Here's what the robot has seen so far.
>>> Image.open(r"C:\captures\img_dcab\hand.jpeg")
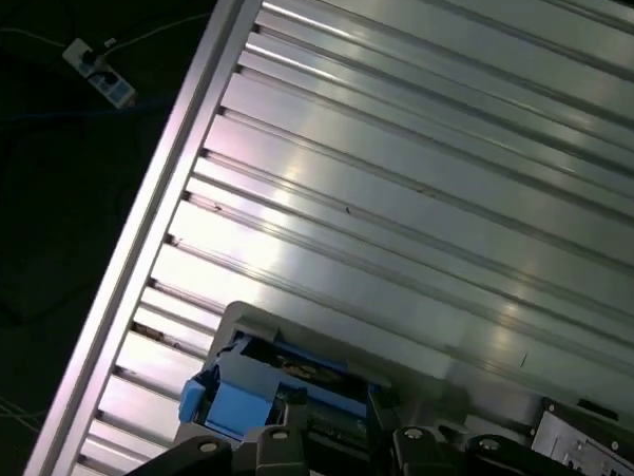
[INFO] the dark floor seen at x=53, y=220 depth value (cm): 116.7
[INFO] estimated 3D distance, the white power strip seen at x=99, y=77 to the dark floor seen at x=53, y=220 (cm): 42.4
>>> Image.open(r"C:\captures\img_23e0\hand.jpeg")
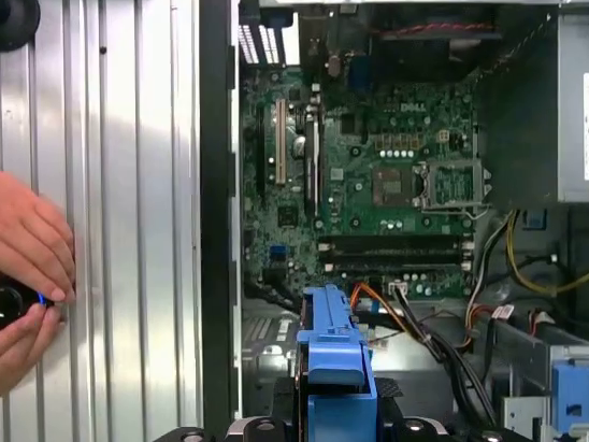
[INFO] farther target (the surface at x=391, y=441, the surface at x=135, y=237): surface at x=135, y=237
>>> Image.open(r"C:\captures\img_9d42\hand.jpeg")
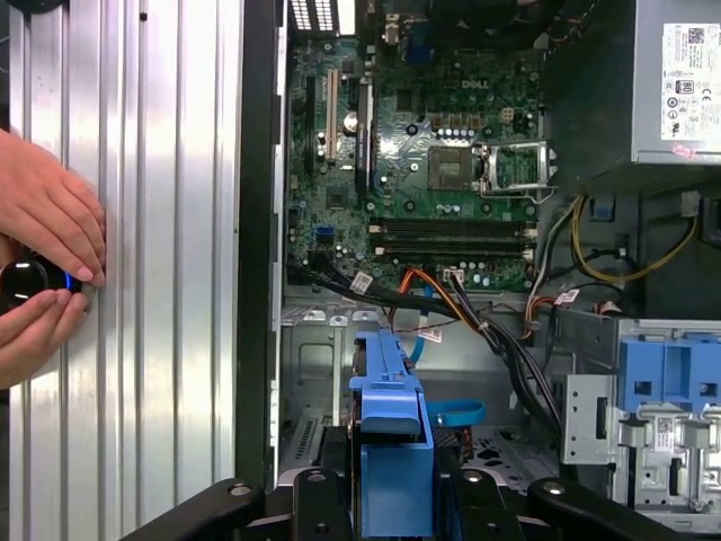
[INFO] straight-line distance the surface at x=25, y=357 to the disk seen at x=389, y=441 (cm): 41.7
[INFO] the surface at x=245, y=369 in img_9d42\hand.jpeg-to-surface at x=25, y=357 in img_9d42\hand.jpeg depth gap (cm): 12.1
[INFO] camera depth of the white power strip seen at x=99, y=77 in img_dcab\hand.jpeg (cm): 117.8
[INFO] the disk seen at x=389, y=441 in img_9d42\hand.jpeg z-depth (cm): 13.1
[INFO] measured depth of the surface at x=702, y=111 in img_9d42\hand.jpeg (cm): 29.6
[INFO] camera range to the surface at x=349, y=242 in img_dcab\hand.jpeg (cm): 35.8
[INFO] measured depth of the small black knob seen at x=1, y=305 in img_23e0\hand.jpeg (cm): 42.7
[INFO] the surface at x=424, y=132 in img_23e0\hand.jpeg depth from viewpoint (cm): 44.8
